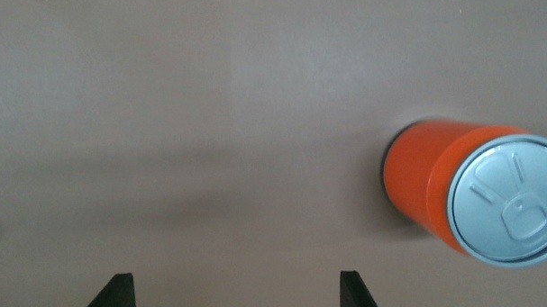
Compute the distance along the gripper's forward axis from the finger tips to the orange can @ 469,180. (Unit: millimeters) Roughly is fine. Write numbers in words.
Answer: two hundred forty-nine millimetres
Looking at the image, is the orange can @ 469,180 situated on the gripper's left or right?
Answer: right
